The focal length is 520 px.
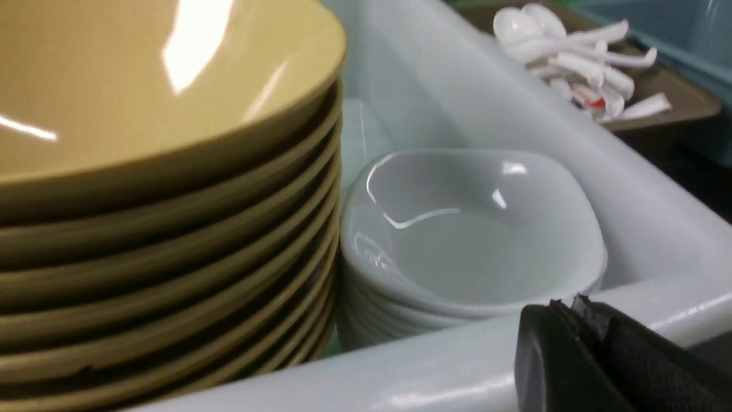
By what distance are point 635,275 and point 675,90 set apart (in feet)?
0.979

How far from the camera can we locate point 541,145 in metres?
0.301

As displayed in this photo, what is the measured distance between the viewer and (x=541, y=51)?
0.459 m

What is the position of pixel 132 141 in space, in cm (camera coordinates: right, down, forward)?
(-12.9, -3.9, 28.4)

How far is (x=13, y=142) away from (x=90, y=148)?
3.5 cm

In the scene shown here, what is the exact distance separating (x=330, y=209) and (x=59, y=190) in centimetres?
10.3

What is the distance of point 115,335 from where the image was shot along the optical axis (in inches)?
5.88

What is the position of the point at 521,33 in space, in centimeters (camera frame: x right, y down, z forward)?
(14.8, -17.3, 50.2)

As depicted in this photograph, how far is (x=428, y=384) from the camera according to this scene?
0.495 ft

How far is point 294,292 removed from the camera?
0.196 meters

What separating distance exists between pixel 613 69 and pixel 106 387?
0.478 metres

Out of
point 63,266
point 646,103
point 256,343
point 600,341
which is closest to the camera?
point 600,341

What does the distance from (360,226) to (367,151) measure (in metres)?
0.280

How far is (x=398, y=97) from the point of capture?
508mm

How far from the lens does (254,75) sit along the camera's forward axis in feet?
0.872

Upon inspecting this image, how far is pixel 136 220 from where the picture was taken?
0.138m

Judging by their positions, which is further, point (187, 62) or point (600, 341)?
point (187, 62)

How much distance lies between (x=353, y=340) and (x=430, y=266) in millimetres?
54

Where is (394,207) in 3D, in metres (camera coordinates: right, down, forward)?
(0.015, -0.003, 0.286)

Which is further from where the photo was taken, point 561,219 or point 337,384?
point 561,219

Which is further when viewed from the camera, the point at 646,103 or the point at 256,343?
the point at 646,103

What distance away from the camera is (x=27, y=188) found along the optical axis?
0.396ft

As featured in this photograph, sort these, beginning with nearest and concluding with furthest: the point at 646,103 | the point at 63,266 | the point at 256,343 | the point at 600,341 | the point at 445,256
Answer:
1. the point at 600,341
2. the point at 63,266
3. the point at 256,343
4. the point at 445,256
5. the point at 646,103
